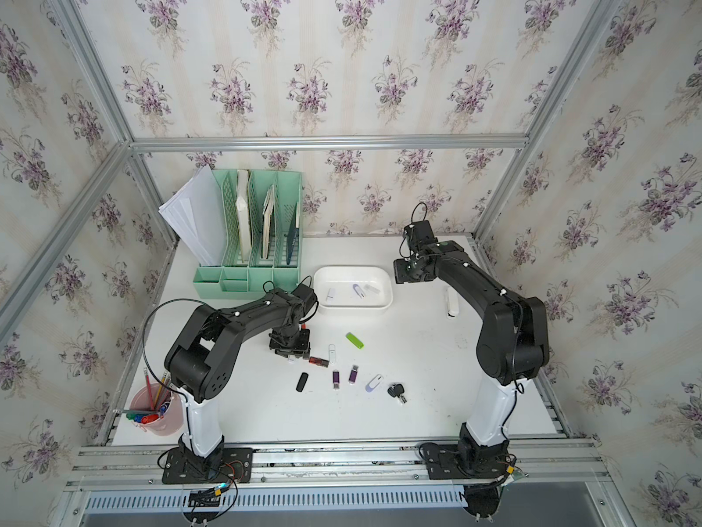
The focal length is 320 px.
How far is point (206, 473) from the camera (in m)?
0.659
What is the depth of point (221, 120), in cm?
93.5
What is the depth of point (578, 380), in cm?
82.2
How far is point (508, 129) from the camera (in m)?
0.971
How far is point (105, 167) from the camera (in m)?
0.848
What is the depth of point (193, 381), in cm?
49.4
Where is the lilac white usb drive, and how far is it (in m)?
(371, 385), 0.867 m
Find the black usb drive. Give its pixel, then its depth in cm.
(302, 381), 87.4 cm
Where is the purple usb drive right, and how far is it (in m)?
(352, 380), 0.880 m
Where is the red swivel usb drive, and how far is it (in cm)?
(318, 362), 90.7 cm
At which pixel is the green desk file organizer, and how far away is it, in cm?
(261, 218), 101.4 cm
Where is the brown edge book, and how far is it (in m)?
(270, 203), 1.027 m
